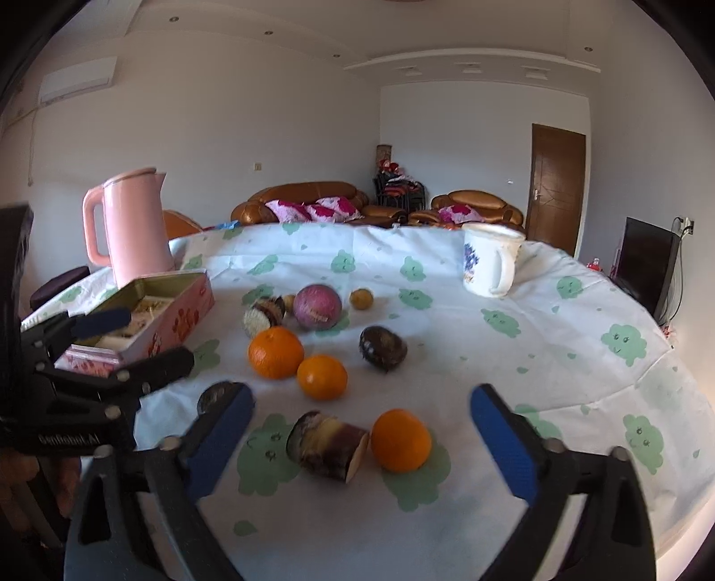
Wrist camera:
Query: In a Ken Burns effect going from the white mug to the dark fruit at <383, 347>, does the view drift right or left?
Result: left
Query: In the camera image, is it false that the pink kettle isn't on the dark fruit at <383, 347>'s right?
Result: no
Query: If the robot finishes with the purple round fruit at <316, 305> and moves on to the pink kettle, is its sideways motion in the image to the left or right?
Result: left
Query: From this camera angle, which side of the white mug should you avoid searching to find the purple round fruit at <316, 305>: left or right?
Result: right
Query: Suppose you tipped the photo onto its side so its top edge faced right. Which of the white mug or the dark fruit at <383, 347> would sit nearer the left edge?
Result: the dark fruit
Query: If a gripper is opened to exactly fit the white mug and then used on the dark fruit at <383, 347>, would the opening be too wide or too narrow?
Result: too wide
